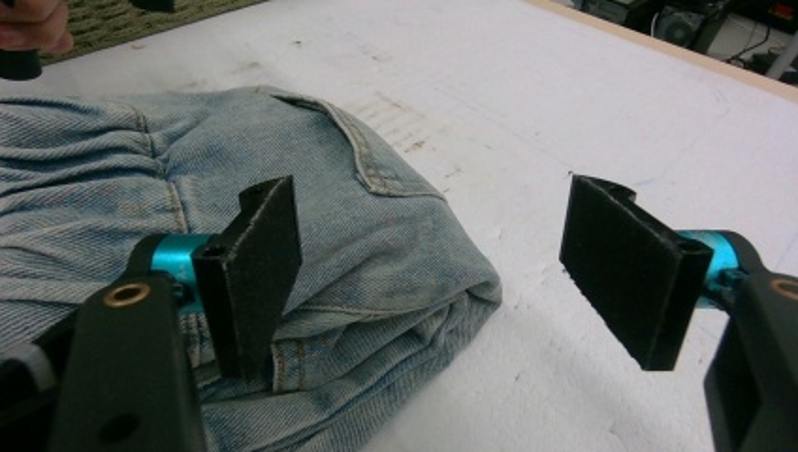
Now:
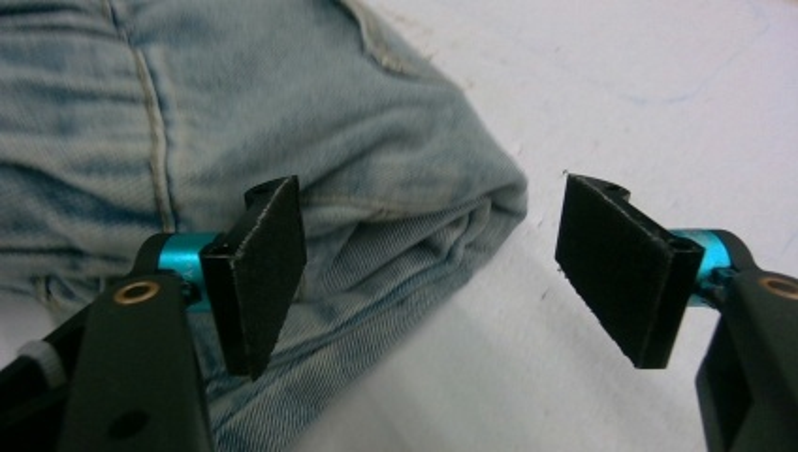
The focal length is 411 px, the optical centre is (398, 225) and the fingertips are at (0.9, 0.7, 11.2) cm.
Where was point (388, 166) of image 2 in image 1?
[375, 279]
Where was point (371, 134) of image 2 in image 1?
[361, 252]
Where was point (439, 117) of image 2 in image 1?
[420, 230]
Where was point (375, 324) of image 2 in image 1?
[365, 409]
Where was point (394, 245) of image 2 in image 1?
[383, 336]
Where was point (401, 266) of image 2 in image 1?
[390, 353]
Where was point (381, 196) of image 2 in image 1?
[368, 306]
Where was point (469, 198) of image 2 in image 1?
[447, 297]
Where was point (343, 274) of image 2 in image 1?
[338, 362]
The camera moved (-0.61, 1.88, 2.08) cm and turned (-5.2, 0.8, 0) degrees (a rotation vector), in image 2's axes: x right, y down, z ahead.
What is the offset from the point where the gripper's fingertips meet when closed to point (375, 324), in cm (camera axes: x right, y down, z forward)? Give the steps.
Match in image 1: (365, 409)
Lens distortion: small
Corrected for the turn = (365, 409) rotated by (5.2, -0.8, 0) degrees = (360, 366)
Disparity in y = 366 - 324 = 42 px
Pixels from centre = 366 - 225 = 141 px
Depth = (focal length * move down - pixels from centre * move ahead) / disparity = (411 * 1.88 - 141 * 2.08) / 42 = (772.68 - 293.28) / 42 = 479.4 / 42 = 11.4 cm
Right of the camera = (x - centre x) * depth / focal length = (375 - 398) * 11.4 / 411 = -0.6 cm
Down from the camera = (y - centre y) * depth / focal length = (324 - 225) * 11.4 / 411 = 2.7 cm
Offset = (right, down, depth) - fingertips = (-0.6, 2.7, 11.4) - (0.9, 0.7, 11.2) = (-1.5, 2.0, 0.2) cm
Between the fingers? no
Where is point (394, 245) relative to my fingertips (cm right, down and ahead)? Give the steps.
Match in image 1: (383, 336)
Lens distortion: small
Corrected for the turn = (383, 336) rotated by (5.2, -0.8, 0) degrees = (378, 297)
Disparity in y = 297 - 245 = 52 px
Pixels from centre = 297 - 225 = 72 px
Depth = (focal length * move down - pixels from centre * move ahead) / disparity = (411 * 1.88 - 72 * 2.08) / 52 = (772.68 - 149.76) / 52 = 622.92 / 52 = 12.0 cm
Right of the camera = (x - centre x) * depth / focal length = (394 - 398) * 12.0 / 411 = -0.1 cm
Down from the camera = (y - centre y) * depth / focal length = (245 - 225) * 12.0 / 411 = 0.6 cm
Offset = (right, down, depth) - fingertips = (-0.1, 0.6, 12.0) - (0.9, 0.7, 11.2) = (-1.0, -0.1, 0.8) cm
Between the fingers? maybe
